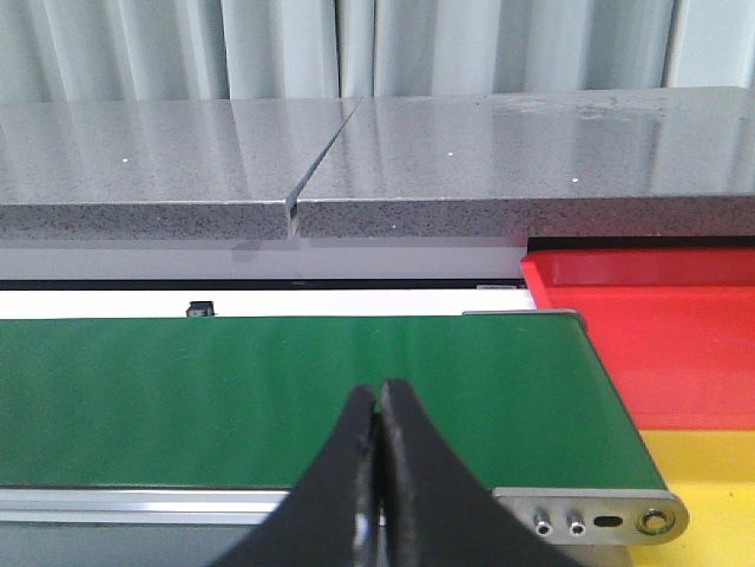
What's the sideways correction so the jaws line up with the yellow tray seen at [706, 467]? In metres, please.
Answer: Close to 0.183 m to the right.
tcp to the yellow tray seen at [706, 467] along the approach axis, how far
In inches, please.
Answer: 6.9 in from the fingertips.
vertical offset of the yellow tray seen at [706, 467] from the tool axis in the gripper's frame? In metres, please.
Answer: Shift 0.150 m down.
